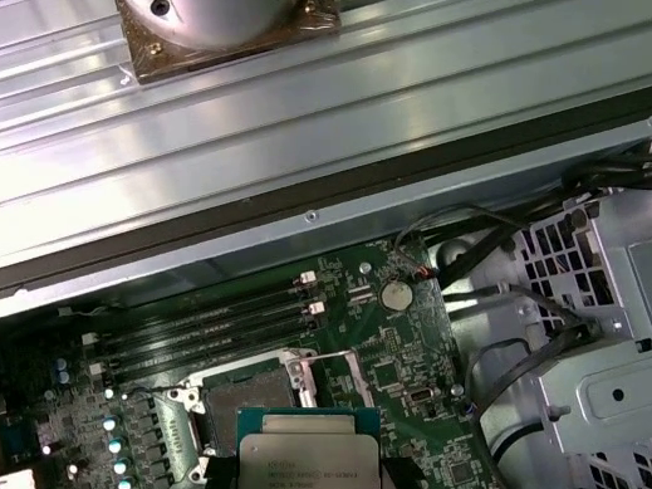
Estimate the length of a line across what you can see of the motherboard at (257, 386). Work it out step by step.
Actual span: about 29.4 cm
Edges: (6, 397), (456, 379)
Span in the image = sqrt((456 - 6)^2 + (397 - 379)^2) = 450 px
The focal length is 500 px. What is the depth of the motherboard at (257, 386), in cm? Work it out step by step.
Depth = focal length * actual span / span in the image = 500 * 29.4 / 450 = 32.7 cm
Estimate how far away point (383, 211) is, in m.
0.20
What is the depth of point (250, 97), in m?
0.37
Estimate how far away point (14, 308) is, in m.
0.19
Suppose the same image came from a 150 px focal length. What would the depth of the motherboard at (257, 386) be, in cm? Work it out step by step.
Depth = focal length * actual span / span in the image = 150 * 29.4 / 450 = 9.8 cm
